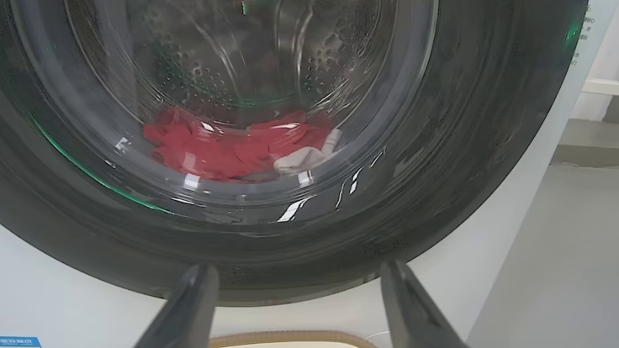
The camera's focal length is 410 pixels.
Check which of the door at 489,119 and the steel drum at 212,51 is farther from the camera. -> The steel drum.
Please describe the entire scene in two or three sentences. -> A white front-loading washing machine with a dark, round door fills most of the view, and red and whitish fabric lies at the bottom of its drum. Two dark gripper fingers extend into the frame from the lower edge. A plain, pale grey surface is visible at the right.
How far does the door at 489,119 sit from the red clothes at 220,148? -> 230 mm.
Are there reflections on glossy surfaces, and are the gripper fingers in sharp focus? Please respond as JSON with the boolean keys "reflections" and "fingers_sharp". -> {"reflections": true, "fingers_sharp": false}
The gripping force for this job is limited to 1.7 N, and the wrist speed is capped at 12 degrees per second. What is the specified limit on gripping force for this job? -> 1.7 N
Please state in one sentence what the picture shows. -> The picture shows a close view of a front-loading washing machine containing red and whitish fabric, with two gripper fingers in the foreground.
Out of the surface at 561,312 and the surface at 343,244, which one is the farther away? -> The surface at 561,312.
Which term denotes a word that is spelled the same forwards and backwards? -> A palindrome
